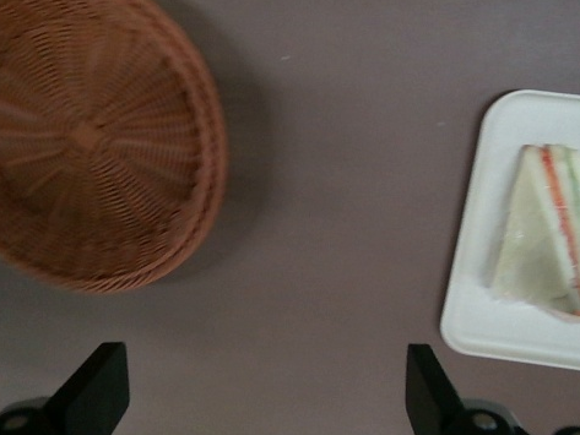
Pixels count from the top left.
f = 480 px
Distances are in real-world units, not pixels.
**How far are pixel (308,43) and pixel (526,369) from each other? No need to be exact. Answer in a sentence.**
Pixel (308,43) and pixel (526,369) are 16 in apart.

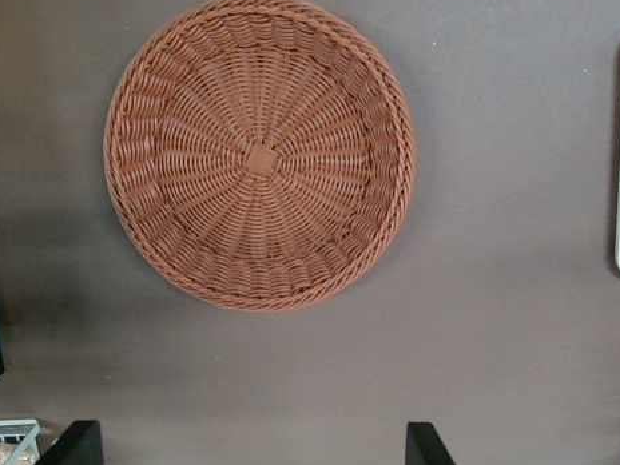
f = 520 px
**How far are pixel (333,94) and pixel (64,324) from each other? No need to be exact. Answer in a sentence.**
Pixel (333,94) and pixel (64,324) are 16 in apart.

